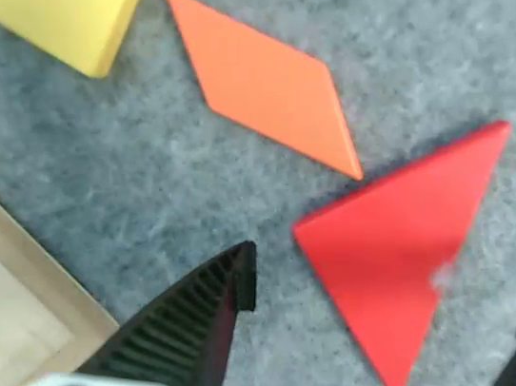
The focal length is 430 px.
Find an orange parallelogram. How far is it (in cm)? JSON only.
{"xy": [266, 84], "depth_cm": 12.1}
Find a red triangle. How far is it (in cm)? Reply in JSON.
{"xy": [402, 232], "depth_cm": 12.7}
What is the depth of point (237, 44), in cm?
11.9
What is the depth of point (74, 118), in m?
0.14
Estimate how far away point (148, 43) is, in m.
0.13
